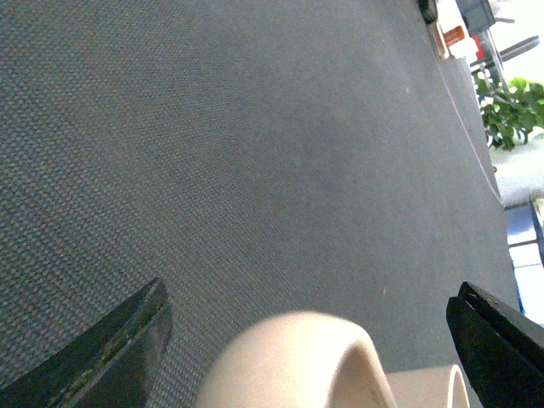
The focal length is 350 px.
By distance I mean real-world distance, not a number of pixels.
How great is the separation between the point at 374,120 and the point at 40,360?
35.4cm

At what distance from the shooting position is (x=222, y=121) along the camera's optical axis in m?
0.178

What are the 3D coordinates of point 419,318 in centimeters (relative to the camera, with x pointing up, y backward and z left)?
(-9.3, -29.3, -12.0)

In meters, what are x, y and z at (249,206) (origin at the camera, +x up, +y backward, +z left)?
(0.002, -0.174, 0.016)

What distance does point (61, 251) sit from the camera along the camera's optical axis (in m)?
0.102

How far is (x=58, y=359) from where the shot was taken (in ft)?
0.221

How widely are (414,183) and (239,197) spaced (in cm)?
30.4

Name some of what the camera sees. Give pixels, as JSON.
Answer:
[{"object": "tray handle", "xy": [293, 361]}]

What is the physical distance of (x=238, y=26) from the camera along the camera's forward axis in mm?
217

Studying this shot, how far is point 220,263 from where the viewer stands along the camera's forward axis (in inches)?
5.86

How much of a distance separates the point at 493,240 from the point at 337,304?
0.663 m

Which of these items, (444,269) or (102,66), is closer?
(102,66)

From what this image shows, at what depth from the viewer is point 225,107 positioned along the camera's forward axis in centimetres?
18.3

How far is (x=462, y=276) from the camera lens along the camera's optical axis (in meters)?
0.449

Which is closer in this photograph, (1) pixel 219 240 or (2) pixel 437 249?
(1) pixel 219 240

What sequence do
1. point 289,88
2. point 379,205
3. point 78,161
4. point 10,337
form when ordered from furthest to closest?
point 379,205 → point 289,88 → point 78,161 → point 10,337

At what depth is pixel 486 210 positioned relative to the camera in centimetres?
78.1

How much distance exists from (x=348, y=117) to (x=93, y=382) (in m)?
0.292
